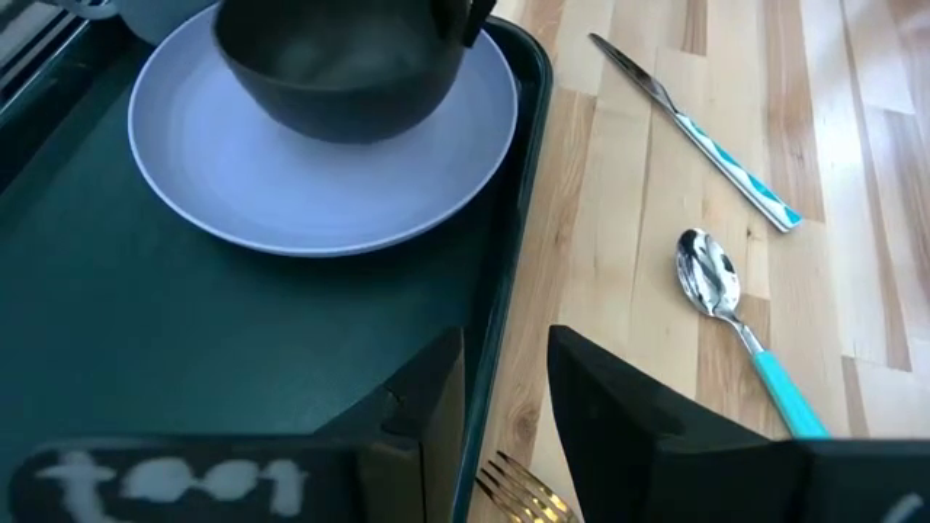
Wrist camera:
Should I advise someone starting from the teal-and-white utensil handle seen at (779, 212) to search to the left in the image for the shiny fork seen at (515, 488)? Yes.
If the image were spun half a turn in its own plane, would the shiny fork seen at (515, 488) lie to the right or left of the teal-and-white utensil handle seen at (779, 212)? Right.
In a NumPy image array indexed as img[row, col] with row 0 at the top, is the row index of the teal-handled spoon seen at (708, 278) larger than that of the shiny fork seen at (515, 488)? No.
